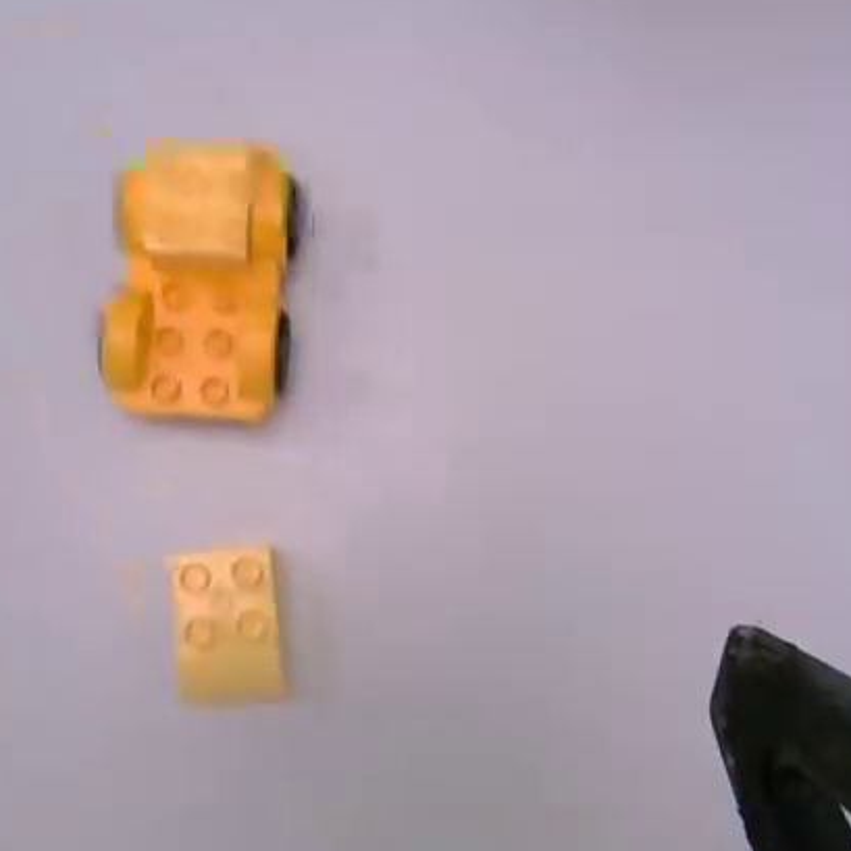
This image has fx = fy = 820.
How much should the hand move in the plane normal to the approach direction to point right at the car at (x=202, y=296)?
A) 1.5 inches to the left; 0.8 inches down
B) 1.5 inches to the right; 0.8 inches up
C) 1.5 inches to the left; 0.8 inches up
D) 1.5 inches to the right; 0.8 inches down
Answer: A
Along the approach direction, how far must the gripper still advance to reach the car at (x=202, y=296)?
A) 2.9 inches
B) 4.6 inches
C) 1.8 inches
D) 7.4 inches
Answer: D
